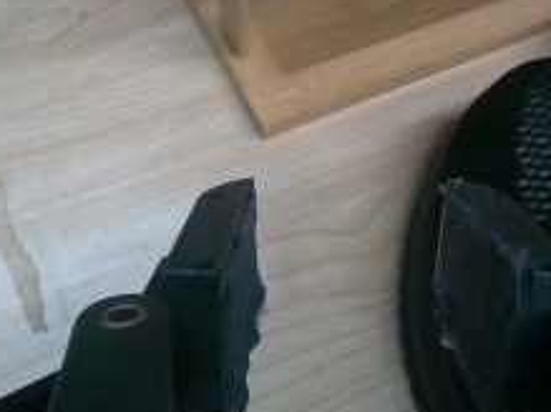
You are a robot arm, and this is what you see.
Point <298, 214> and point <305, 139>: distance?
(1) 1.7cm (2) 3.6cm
(2)
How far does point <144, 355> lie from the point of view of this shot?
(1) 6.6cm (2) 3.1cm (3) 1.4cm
(1)
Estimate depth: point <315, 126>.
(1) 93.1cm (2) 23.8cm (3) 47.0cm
(2)
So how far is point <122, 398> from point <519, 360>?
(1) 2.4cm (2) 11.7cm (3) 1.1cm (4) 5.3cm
(4)
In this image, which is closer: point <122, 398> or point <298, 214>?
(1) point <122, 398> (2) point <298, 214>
(1)
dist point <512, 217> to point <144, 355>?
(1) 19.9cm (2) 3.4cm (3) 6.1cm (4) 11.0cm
(3)
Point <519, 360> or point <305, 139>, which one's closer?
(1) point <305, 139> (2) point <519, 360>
(2)
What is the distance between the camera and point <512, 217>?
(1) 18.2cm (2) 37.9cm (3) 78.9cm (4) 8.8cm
(4)
